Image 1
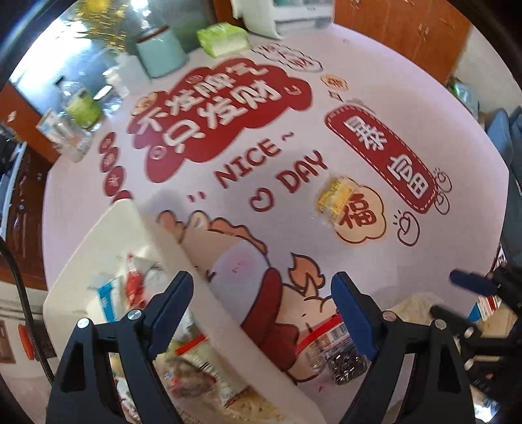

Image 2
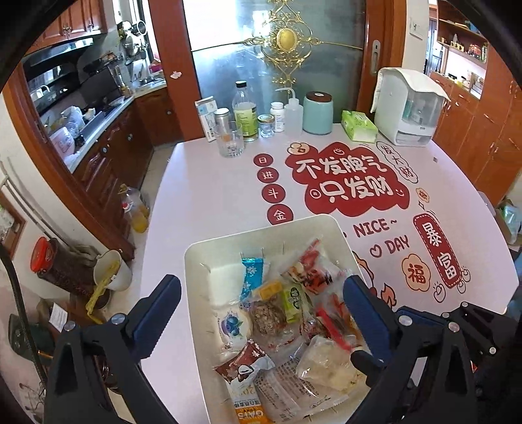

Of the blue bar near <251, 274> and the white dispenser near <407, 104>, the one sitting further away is the white dispenser.
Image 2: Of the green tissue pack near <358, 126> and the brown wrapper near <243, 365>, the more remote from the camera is the green tissue pack.
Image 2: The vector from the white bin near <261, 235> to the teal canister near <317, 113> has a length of 470 millimeters.
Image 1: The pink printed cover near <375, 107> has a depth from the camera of 267 millimeters.
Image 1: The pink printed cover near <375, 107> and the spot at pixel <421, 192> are 168 millimeters apart.
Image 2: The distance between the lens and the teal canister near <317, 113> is 548 millimeters.
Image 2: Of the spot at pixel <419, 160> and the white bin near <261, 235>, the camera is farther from the spot at pixel <419, 160>.
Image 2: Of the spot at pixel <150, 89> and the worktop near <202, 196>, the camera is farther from the spot at pixel <150, 89>.
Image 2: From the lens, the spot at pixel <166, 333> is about 286 millimeters away.
